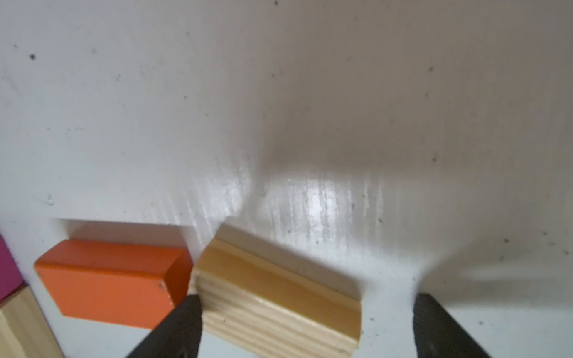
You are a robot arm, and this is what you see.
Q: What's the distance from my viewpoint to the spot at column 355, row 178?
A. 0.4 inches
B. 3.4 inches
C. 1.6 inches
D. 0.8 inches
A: B.
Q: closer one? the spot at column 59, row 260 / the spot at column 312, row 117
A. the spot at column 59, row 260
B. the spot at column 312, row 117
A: B.
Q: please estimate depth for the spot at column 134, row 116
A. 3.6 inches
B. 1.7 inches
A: A.
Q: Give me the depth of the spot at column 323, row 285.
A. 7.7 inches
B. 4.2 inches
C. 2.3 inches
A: B.
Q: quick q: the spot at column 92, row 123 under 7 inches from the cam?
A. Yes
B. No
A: A.
